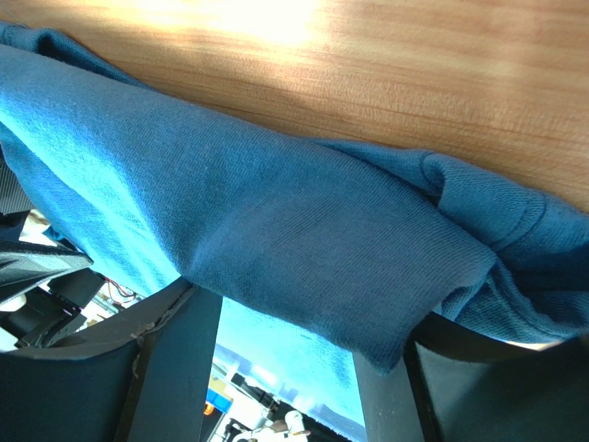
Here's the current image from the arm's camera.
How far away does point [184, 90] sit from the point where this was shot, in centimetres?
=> 12.3
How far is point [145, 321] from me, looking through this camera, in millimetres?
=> 86
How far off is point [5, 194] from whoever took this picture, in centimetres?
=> 25.3
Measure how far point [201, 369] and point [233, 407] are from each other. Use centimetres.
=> 115.8
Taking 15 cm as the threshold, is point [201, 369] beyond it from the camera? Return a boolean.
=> False
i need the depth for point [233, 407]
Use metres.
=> 1.149
